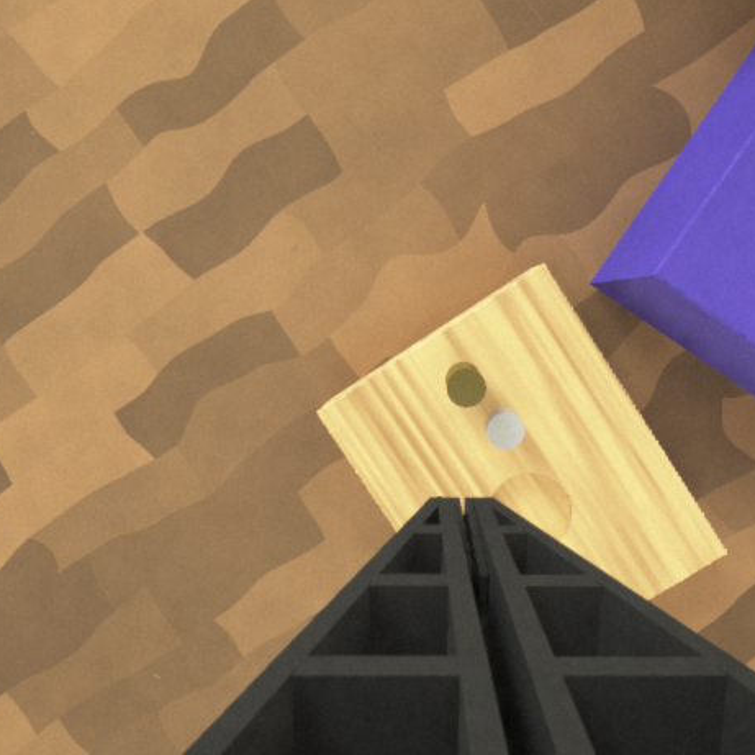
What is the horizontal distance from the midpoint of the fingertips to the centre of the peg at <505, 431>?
1.8 centimeters.
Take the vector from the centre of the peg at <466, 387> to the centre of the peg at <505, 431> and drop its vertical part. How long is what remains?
2.1 centimeters.
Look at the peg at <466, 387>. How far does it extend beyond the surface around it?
2.2 centimeters.
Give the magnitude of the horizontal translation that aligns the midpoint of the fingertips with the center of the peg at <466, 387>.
2.1 centimeters.
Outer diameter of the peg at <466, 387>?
1.2 centimeters.
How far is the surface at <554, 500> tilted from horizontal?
0°.
